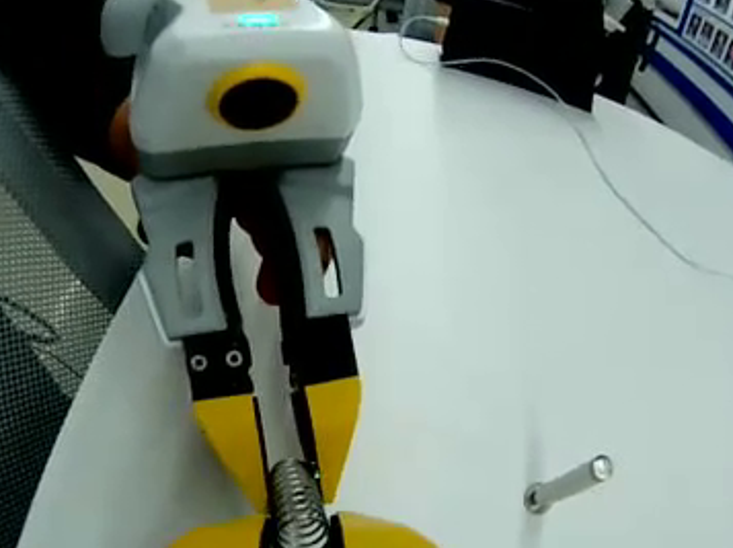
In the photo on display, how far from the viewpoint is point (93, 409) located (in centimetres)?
18.4

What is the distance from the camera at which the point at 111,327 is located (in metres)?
0.218

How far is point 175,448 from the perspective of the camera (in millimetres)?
181

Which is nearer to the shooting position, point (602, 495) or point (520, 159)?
point (602, 495)

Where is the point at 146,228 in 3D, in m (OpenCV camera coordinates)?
(-0.074, -0.017, 0.133)

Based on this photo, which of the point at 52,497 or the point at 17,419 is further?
the point at 17,419

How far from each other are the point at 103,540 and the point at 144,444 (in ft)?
0.177

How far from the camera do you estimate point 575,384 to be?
9.47 inches

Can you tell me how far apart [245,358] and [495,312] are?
0.176m

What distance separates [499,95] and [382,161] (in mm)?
252

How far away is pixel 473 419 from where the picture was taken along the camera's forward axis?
21.6cm

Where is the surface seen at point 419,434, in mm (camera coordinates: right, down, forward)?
(28, 80, 207)

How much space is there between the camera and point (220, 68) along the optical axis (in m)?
0.095

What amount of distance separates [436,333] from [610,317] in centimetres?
14.5

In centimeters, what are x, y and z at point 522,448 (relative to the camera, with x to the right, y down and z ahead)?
(8.7, 9.1, 20.9)

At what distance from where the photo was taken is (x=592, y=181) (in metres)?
0.402

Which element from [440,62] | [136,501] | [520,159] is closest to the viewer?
[136,501]

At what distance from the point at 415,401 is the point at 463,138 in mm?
279

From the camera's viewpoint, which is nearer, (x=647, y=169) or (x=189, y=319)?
(x=189, y=319)

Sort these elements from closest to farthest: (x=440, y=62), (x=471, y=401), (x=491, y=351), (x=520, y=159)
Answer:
1. (x=471, y=401)
2. (x=491, y=351)
3. (x=520, y=159)
4. (x=440, y=62)

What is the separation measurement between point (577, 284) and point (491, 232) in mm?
76

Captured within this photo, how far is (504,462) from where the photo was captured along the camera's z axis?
0.202 metres

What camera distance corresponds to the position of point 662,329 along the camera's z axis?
0.285 m
